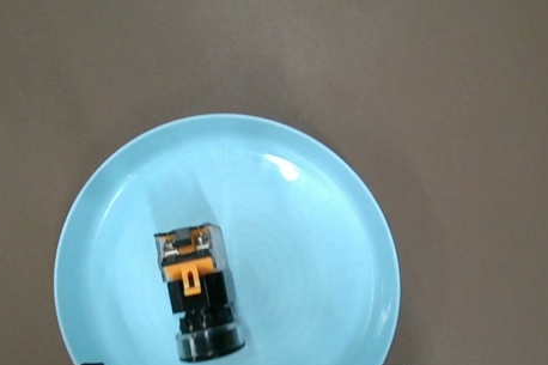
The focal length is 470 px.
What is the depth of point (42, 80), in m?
0.27
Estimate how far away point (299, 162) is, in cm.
25.3
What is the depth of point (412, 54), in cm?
25.5
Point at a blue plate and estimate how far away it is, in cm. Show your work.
Position in the image: (309, 241)
Endpoints: (55, 286), (399, 286)
Apparent span = 399 - 55 = 344 px
Real span ≈ 18.5 cm
Depth = focal length * real span / apparent span = 470 * 18.5 / 344 = 25.3 cm
